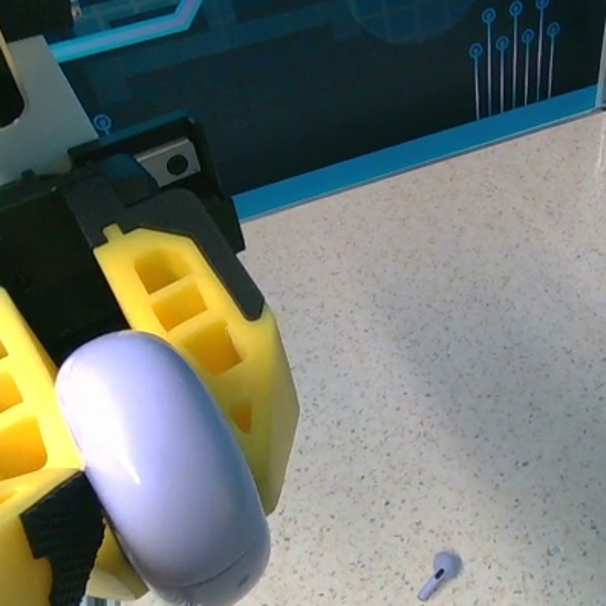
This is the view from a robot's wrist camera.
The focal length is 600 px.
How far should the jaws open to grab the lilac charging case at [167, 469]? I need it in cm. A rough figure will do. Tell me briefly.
The lilac charging case at [167, 469] is roughly 2 centimeters across.

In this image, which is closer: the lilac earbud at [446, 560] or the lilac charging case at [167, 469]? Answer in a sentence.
Comparing the lilac earbud at [446, 560] and the lilac charging case at [167, 469], the smaller distance from the camera belongs to the lilac charging case.

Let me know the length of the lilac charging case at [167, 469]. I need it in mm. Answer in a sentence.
In real life, the lilac charging case at [167, 469] is about 48 millimeters long.

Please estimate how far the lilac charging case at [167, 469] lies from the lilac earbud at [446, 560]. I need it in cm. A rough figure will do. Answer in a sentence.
Measured in 3D, the distance from the lilac charging case at [167, 469] to the lilac earbud at [446, 560] is 35 centimeters.

